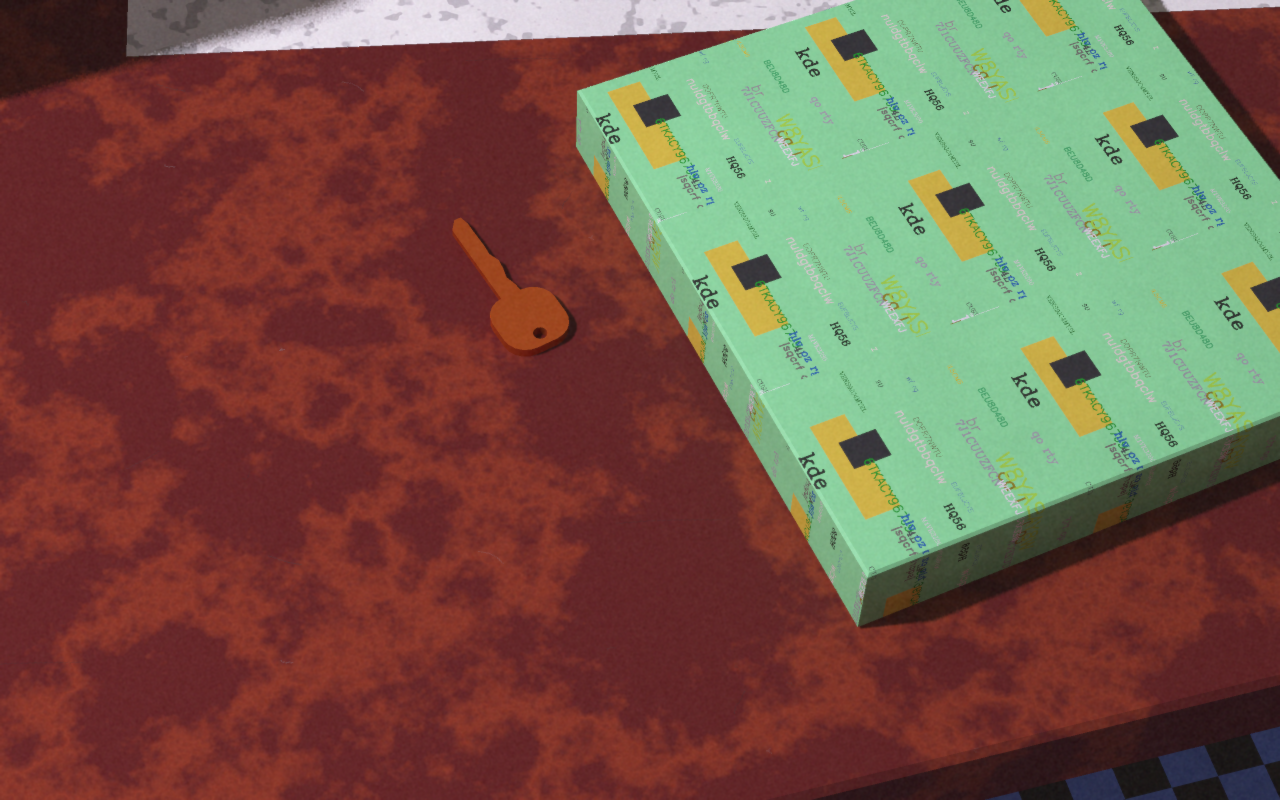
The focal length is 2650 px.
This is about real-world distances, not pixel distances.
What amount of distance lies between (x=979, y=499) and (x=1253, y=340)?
94 mm

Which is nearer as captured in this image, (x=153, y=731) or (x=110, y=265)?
(x=153, y=731)

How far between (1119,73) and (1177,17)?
0.201 feet

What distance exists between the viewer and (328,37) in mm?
802

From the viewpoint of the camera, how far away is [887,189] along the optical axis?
74.0cm

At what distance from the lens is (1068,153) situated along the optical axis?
75.0 centimetres

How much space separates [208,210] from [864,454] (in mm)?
208

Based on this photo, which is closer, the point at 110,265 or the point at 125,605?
the point at 125,605

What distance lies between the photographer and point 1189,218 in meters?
0.738

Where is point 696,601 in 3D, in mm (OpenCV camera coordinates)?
(15, 53, 692)

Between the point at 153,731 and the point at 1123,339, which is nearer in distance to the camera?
the point at 153,731

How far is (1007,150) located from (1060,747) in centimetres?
17.5

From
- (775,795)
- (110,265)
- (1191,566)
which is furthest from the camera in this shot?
(110,265)

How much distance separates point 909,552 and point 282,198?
218 millimetres

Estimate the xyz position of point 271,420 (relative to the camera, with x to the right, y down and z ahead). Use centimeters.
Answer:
(-10.0, 0.6, 72.1)

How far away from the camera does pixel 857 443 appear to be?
0.691 meters

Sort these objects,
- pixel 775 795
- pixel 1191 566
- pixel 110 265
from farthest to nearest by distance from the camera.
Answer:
pixel 110 265 → pixel 1191 566 → pixel 775 795

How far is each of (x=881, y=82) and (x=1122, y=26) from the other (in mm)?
76

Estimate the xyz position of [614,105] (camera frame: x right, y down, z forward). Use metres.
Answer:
(-0.007, -0.084, 0.755)

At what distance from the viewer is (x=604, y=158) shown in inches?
29.78

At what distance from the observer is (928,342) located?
71.0cm

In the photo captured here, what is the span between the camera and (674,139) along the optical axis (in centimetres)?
74.8

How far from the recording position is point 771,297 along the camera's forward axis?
0.717 meters
